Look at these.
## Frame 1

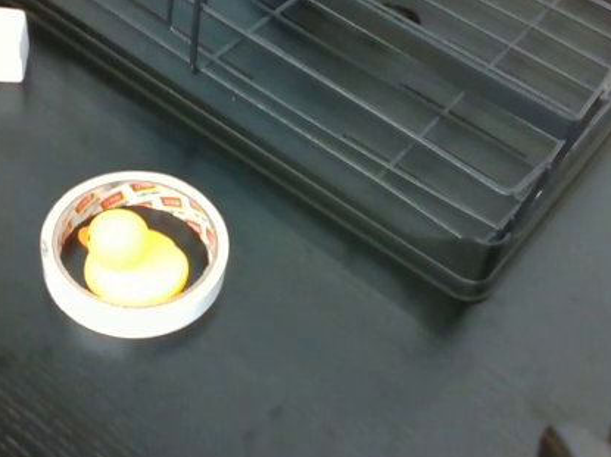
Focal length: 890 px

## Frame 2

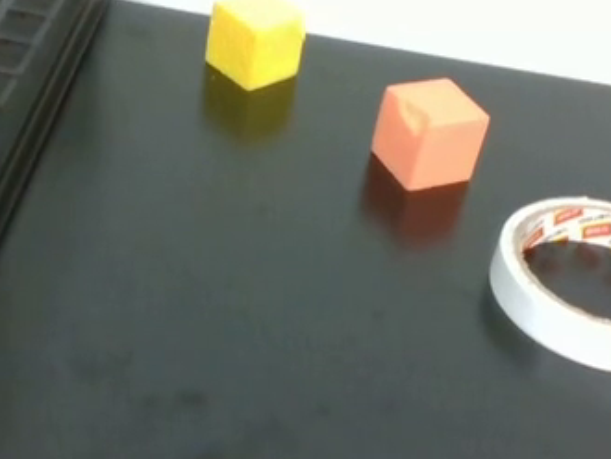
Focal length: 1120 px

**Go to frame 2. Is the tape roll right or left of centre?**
right

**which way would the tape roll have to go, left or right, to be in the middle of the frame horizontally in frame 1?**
right

